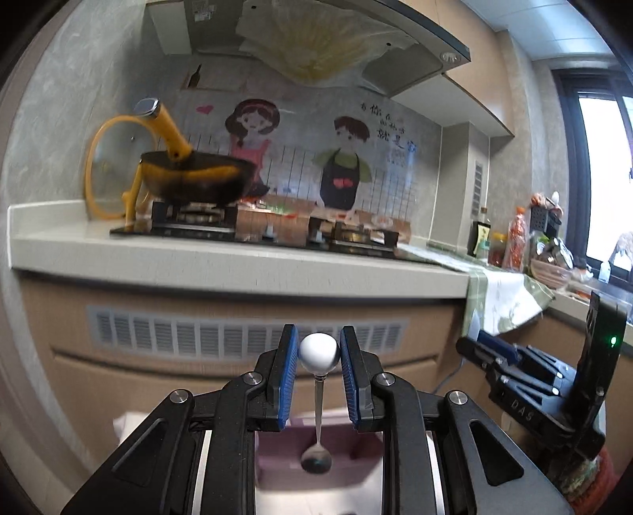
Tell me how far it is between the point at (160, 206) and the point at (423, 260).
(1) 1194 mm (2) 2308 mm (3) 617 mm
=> (3) 617 mm
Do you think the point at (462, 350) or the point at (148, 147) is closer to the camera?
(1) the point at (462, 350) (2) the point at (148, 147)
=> (1) the point at (462, 350)
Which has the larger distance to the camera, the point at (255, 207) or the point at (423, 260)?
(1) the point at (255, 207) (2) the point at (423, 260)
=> (1) the point at (255, 207)
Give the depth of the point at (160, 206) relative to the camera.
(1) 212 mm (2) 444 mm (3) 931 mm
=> (2) 444 mm
